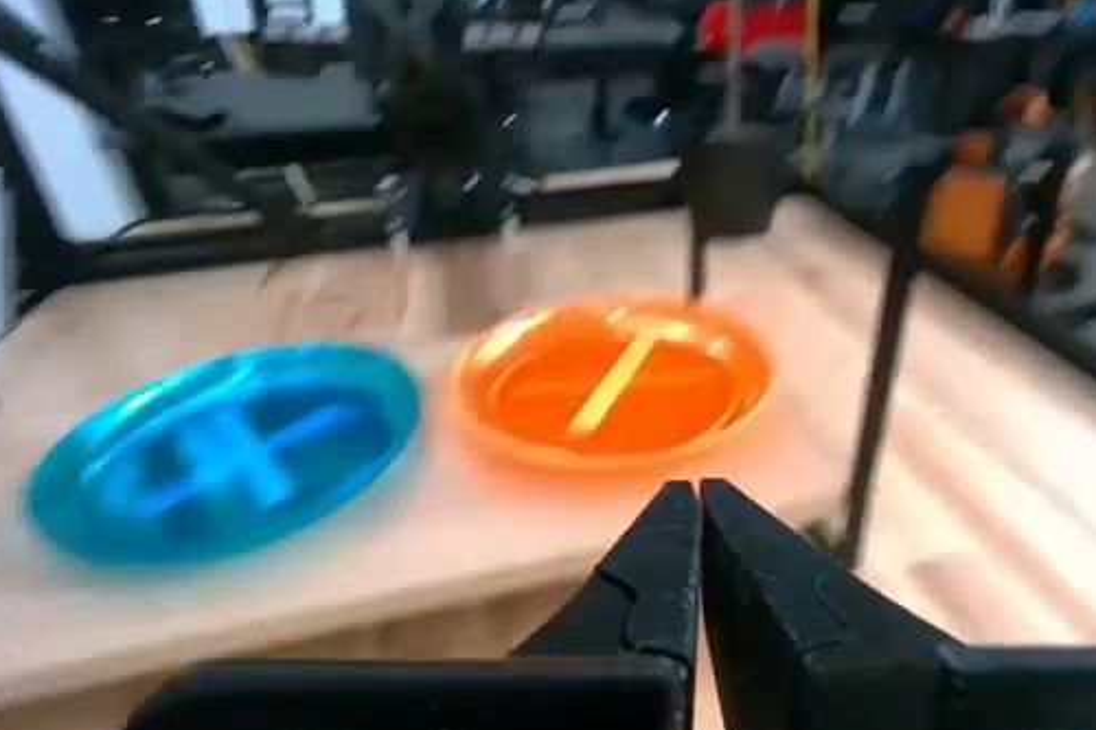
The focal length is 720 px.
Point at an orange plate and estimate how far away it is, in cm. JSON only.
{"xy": [606, 384], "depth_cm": 35.7}
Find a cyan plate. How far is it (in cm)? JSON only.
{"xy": [240, 448], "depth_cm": 32.5}
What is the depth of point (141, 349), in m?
0.53
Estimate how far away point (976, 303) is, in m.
0.53
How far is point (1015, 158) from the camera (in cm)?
220.0
